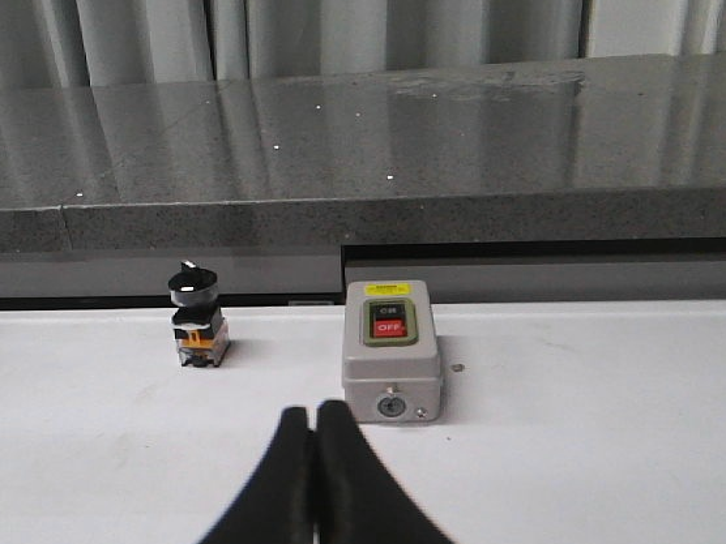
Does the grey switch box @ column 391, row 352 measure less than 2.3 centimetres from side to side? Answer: no
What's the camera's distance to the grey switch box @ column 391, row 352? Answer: 14.8 inches
